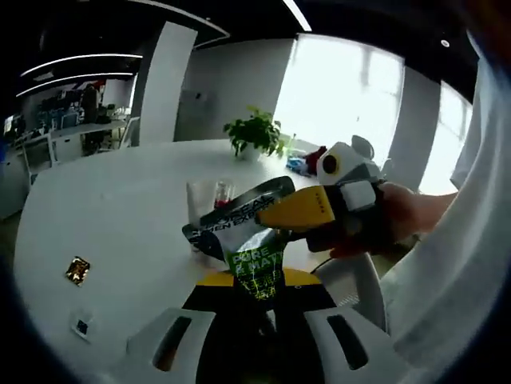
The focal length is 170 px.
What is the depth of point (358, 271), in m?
0.213
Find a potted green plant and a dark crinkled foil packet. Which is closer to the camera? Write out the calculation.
Potted green plant: pixel (254, 136), depth: about 100.3 cm
Dark crinkled foil packet: pixel (227, 234), depth: about 9.8 cm
Depths: 9.8 < 100.3
Closer to the camera: dark crinkled foil packet
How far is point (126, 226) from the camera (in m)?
0.332
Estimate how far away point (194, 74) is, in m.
2.883
